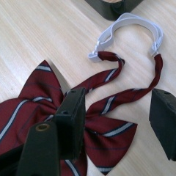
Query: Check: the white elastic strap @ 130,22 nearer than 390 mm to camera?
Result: yes
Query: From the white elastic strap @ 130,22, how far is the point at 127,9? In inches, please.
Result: 0.5 in
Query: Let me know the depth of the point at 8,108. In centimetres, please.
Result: 17.7 cm
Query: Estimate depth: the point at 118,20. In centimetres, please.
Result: 17.3 cm
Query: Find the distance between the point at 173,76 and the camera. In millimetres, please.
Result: 160 mm
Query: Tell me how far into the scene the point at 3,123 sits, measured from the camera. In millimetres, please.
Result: 174 mm
